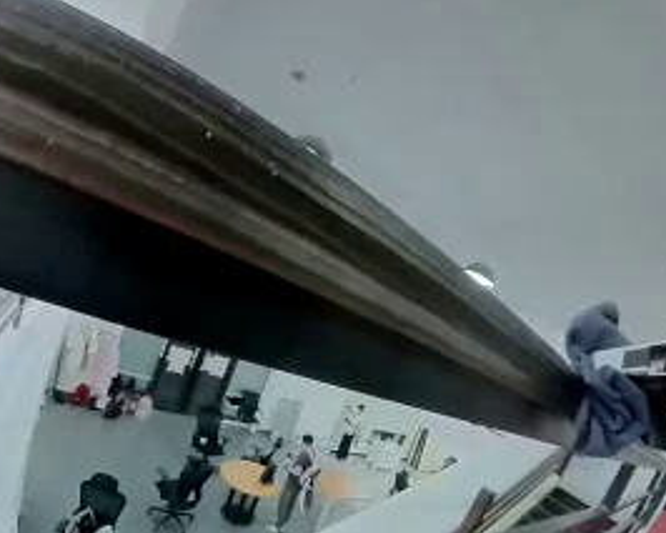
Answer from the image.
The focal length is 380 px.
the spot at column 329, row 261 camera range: 0.17 metres
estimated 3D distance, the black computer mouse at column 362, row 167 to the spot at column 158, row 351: black computer mouse not visible
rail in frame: yes
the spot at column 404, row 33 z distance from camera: 3.43 metres
